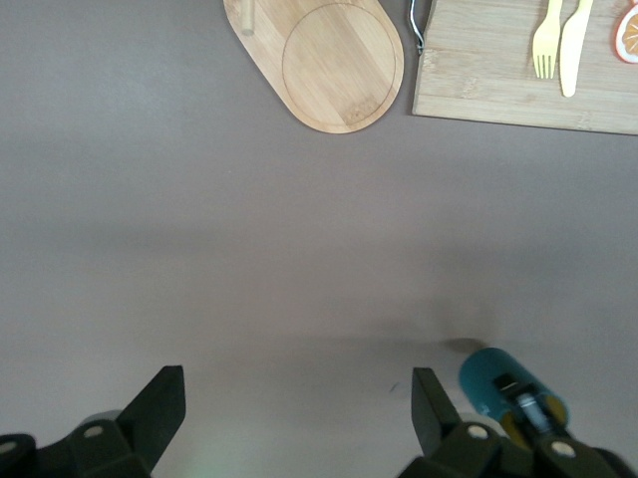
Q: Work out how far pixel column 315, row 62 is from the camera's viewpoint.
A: Maybe 404 millimeters.
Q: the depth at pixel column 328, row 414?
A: 548 millimeters.
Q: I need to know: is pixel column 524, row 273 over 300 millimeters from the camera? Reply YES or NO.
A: YES
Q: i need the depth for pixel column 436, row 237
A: 472 millimeters or so.
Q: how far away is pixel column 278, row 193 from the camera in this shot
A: Approximately 455 millimeters.
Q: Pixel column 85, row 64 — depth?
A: Somewhere near 411 millimeters.
